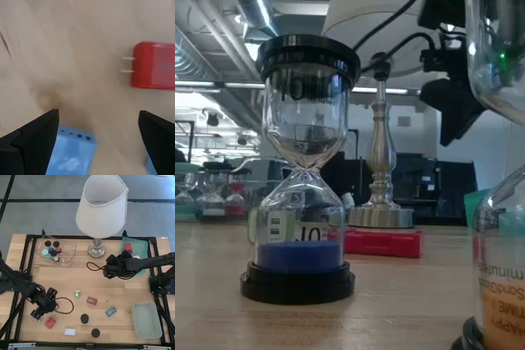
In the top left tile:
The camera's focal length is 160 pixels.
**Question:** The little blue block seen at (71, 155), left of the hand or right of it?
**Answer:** left

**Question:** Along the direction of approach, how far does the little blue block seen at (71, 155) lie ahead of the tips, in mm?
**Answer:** about 26 mm

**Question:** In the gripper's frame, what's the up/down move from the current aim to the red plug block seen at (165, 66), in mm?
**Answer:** up by 25 mm

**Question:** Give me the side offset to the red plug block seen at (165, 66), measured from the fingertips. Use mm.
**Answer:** right by 68 mm

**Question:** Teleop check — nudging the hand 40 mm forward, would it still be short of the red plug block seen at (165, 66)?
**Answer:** yes

